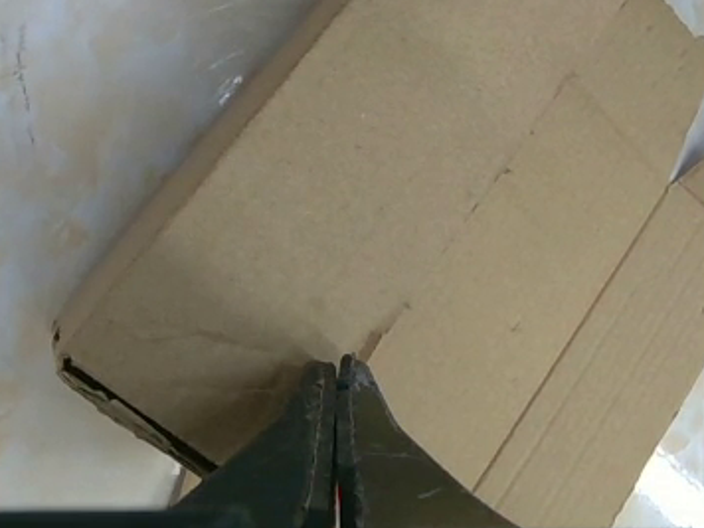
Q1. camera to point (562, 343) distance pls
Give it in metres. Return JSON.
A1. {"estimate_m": 0.267}

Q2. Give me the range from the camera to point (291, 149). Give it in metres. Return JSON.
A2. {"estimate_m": 0.145}

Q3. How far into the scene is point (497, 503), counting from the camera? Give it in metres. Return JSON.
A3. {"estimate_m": 0.258}

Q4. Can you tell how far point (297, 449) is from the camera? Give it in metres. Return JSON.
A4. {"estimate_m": 0.097}

